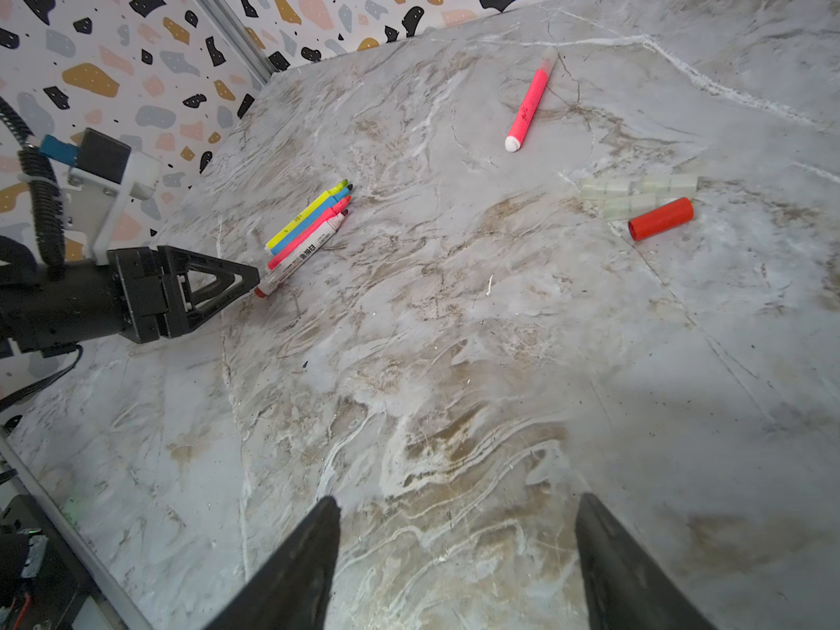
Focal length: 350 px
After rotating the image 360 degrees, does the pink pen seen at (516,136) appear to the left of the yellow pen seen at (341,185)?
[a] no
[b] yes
a

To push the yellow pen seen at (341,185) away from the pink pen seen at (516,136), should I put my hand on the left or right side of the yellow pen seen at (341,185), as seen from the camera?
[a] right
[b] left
a

